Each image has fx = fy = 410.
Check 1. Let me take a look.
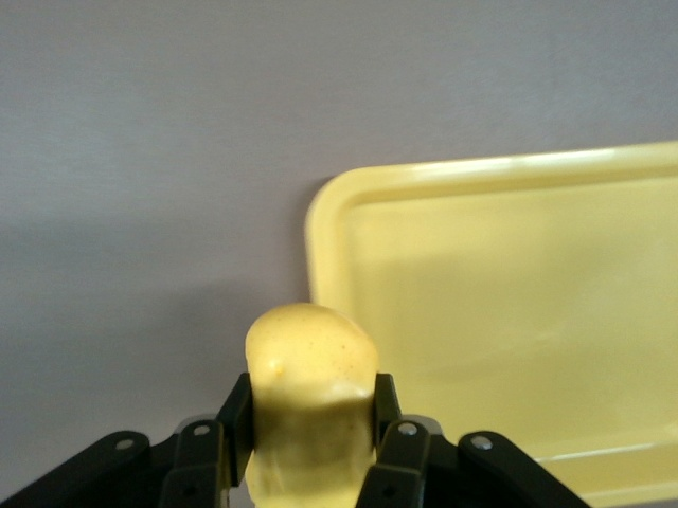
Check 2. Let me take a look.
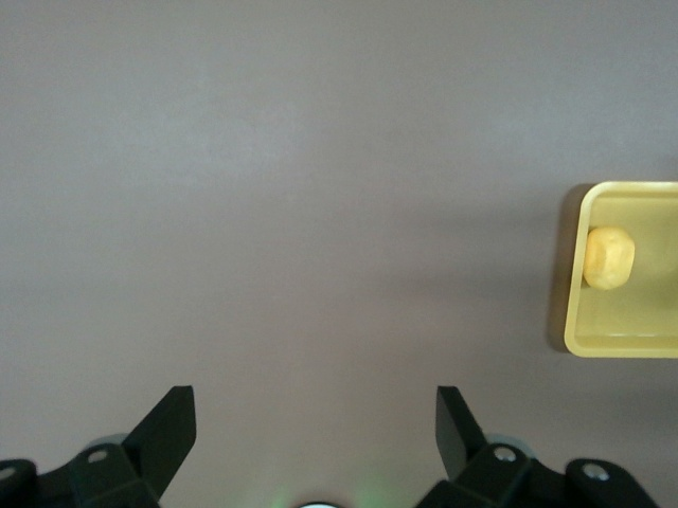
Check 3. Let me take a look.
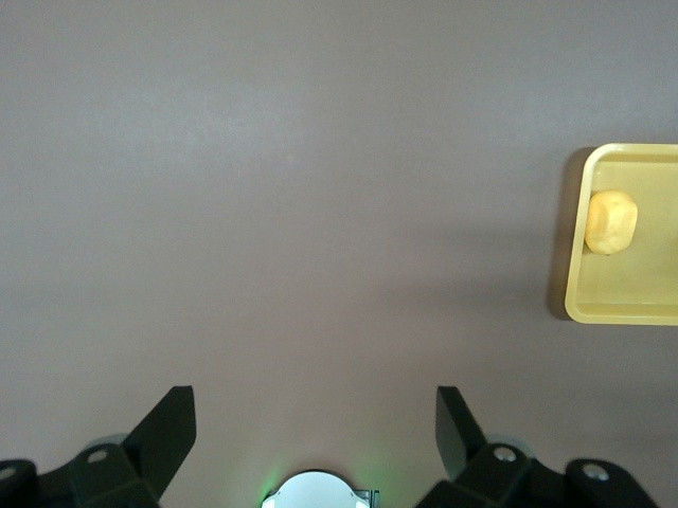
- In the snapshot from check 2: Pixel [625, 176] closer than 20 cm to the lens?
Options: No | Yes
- No
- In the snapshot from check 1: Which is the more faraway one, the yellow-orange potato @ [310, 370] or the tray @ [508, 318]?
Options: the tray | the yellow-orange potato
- the tray
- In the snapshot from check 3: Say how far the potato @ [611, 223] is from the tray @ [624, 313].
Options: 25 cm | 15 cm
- 15 cm
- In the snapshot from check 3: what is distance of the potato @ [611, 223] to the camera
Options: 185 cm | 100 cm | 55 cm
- 55 cm
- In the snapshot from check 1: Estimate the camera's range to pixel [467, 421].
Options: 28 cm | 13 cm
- 28 cm
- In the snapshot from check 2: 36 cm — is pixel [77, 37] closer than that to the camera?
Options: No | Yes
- No
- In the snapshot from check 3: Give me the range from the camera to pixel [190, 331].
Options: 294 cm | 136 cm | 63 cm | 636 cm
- 63 cm
